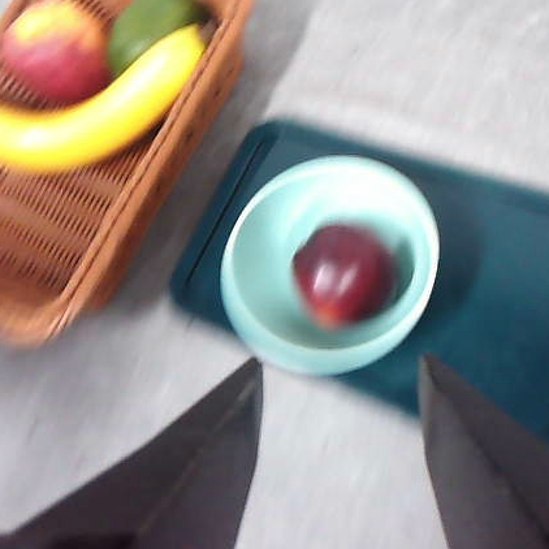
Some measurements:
1. Follow the gripper's pointing line: does it get within 1.9 centimetres of the teal bowl at pixel (355, 190)? Return a boolean.
False
2. I want to know how far the plum at pixel (344, 266) is from the camera. Report lengths in centimetres.
31.8
3. How far ahead of your fingertips is the dark teal tray at pixel (534, 268), counting only the way the gripper faces? Report lengths in centimetres.
21.4
4. fingertips to the teal bowl at pixel (355, 190), forward component along the approach axis only? Report lengths in centimetres.
23.9
5. What's the sideways correction so the jaws line up with the dark teal tray at pixel (534, 268)? Report lengths in centimetres. Positive means right.
+11.6
6. By how much, and which way, is the plum at pixel (344, 266) off to the side of the gripper? Report lengths in centimetres. Count right as positive.
+0.3
